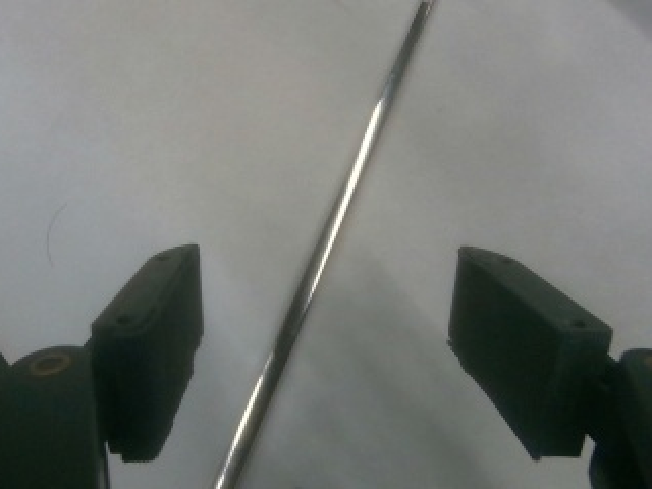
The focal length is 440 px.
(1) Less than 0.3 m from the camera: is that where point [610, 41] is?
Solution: Yes.
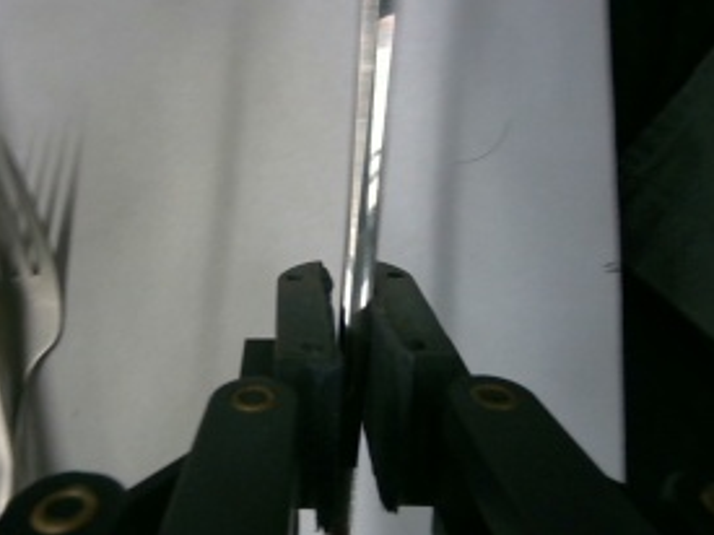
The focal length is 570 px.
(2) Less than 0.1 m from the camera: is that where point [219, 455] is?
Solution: Yes.
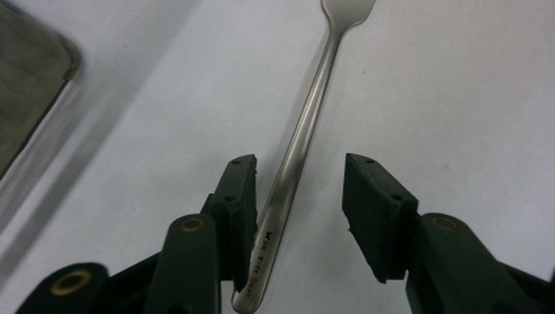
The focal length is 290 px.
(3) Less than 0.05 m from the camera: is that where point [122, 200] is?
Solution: No.
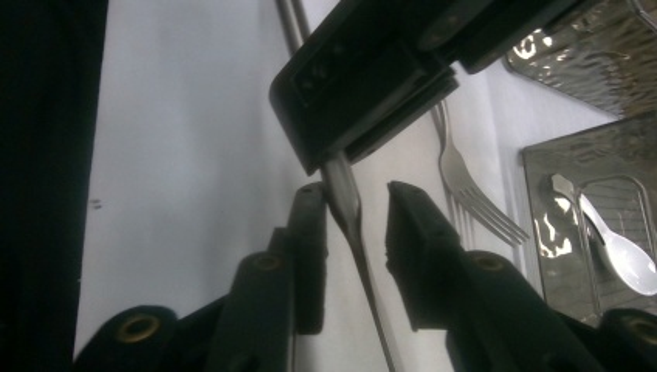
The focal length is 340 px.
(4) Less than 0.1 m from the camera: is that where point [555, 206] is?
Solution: No.
